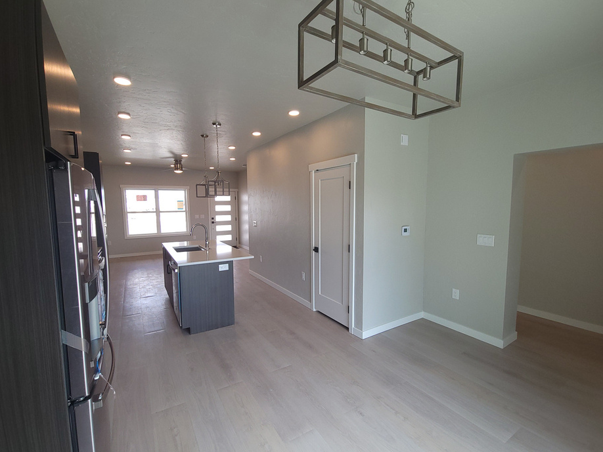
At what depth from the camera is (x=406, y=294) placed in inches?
140

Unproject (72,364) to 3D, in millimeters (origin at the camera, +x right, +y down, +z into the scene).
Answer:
(-995, 602, 1122)

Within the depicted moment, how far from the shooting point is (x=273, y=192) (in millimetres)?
4815

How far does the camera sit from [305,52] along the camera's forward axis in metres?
2.03

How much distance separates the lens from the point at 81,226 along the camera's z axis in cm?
121

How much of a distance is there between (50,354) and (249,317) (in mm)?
2760

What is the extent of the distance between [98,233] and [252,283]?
3.92 meters

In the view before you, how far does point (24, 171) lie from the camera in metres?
0.99

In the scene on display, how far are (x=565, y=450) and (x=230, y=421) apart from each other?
84.9 inches

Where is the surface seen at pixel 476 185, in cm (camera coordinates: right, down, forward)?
(194, -45, 311)

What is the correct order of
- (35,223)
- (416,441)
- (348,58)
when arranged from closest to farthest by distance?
(35,223) → (416,441) → (348,58)

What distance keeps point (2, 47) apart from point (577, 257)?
17.2 ft

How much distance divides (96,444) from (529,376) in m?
3.25

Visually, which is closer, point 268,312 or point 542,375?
point 542,375

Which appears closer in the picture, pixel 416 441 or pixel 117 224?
pixel 416 441

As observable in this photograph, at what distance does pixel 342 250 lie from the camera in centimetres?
334

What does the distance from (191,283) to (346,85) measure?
2.73 meters

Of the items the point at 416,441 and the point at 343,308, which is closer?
the point at 416,441

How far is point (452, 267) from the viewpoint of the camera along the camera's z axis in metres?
3.36

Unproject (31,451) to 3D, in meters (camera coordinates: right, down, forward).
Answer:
(-1.12, 0.93, 1.05)

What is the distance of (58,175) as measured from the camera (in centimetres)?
107

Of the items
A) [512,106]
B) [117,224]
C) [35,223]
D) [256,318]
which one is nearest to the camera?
[35,223]

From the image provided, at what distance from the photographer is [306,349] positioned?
2.86 m
